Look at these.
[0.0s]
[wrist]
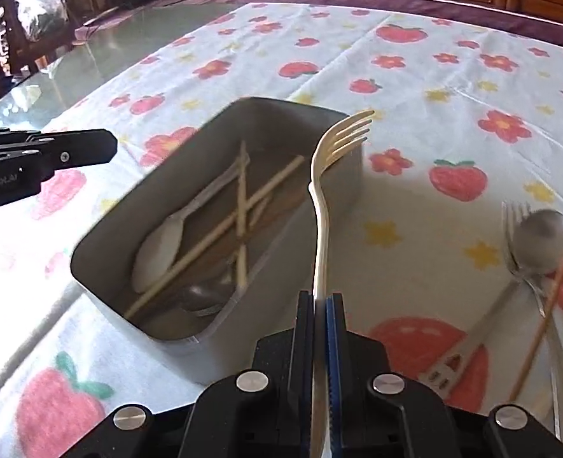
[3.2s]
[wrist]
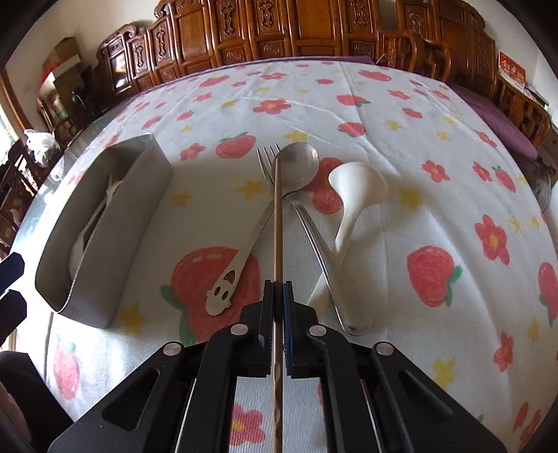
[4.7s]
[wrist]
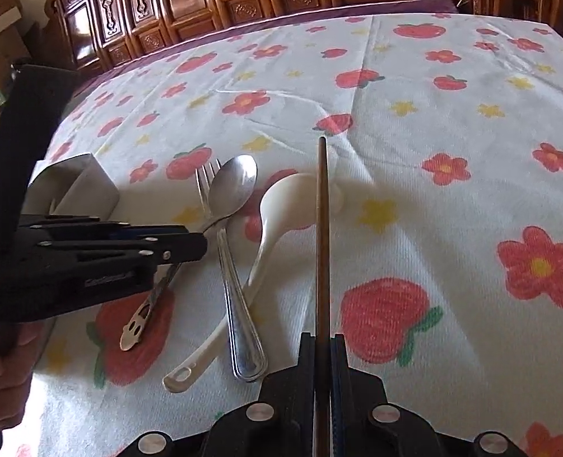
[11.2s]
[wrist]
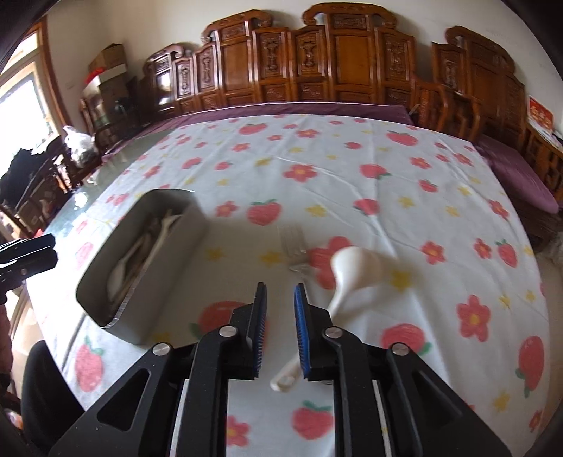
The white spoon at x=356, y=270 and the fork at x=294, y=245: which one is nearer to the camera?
the white spoon
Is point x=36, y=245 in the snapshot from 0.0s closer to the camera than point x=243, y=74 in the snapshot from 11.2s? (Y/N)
Y
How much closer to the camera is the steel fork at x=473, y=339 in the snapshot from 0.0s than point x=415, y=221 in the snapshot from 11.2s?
0.051 m
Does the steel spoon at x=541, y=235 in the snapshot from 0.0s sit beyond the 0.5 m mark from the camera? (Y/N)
N
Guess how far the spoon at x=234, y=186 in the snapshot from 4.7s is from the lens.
0.256 m
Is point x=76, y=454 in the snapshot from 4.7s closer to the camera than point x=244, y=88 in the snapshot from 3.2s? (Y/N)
Y
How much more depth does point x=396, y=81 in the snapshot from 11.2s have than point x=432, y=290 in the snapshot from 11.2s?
0.604 m
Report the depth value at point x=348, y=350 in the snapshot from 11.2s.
0.068 m
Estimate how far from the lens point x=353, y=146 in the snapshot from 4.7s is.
0.268 m
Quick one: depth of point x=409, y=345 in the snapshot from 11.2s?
0.158 m
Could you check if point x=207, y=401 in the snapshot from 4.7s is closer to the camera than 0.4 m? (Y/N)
Y
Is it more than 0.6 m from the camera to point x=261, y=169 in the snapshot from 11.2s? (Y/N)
N
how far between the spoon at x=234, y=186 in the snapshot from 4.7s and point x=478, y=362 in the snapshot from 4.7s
0.200 m
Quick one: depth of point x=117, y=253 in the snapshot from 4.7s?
0.145 m
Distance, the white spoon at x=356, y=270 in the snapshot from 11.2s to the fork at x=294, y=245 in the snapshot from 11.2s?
0.083 m
